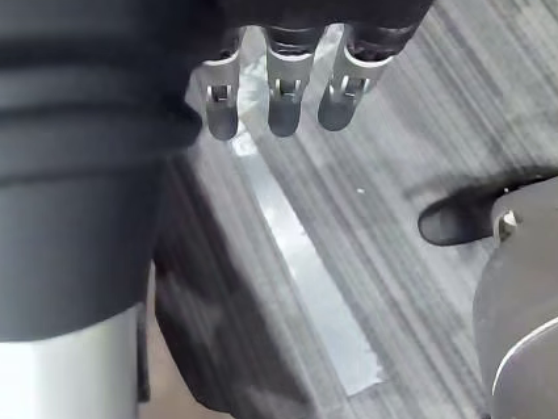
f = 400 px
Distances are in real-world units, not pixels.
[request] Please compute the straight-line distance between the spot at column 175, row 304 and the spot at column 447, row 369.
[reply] 396 mm
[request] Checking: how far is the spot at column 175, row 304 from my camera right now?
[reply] 611 mm
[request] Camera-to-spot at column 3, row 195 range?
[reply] 48 mm
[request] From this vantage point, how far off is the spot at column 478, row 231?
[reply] 537 mm
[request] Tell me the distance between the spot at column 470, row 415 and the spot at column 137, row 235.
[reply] 602 mm
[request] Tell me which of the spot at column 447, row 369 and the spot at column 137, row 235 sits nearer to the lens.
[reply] The spot at column 137, row 235
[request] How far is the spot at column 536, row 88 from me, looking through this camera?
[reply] 564 mm
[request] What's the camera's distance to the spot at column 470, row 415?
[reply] 534 mm
